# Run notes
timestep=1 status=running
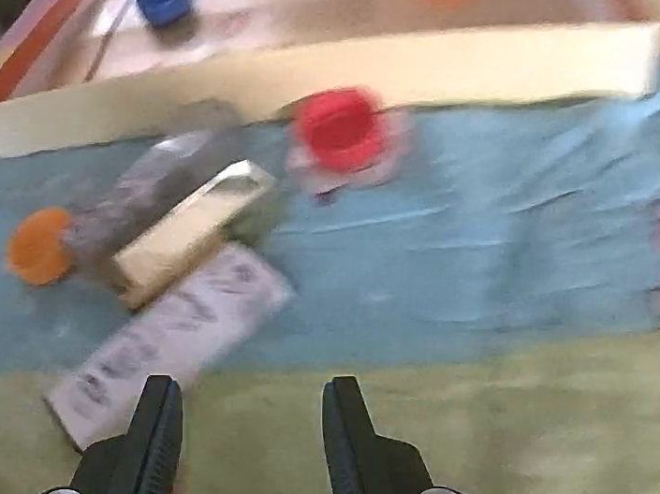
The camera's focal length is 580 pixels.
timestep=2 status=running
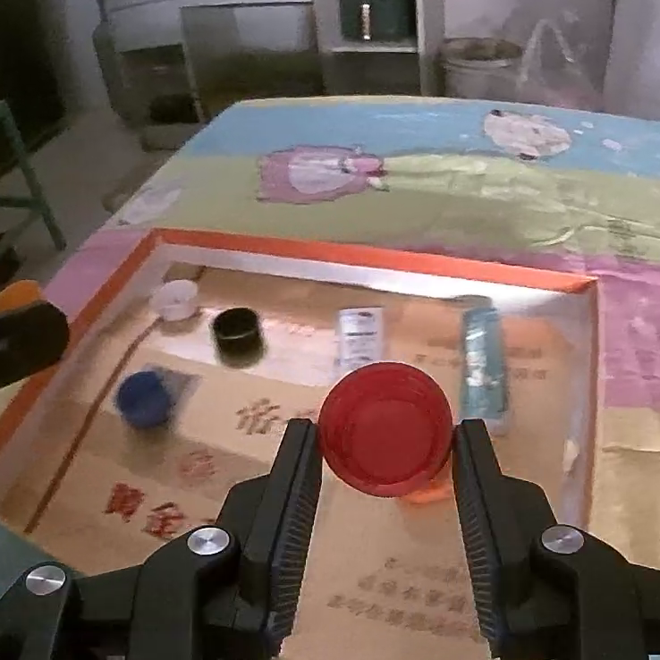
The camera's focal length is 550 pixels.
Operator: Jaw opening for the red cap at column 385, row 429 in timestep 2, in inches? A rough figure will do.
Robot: 1 in
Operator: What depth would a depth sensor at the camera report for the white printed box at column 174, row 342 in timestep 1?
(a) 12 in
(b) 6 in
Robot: b
